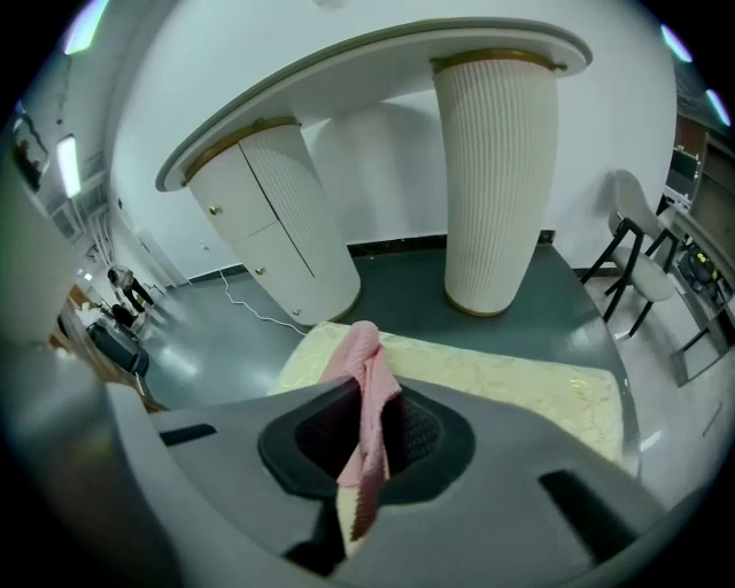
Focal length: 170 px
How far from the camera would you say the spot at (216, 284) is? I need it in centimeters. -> 154.8 centimeters
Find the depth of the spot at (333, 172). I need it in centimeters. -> 74.2 centimeters
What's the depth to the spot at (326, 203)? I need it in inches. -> 22.4 inches
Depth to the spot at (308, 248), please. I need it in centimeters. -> 53.0 centimeters
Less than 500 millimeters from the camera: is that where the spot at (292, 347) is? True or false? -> false
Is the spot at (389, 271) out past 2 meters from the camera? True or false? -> false
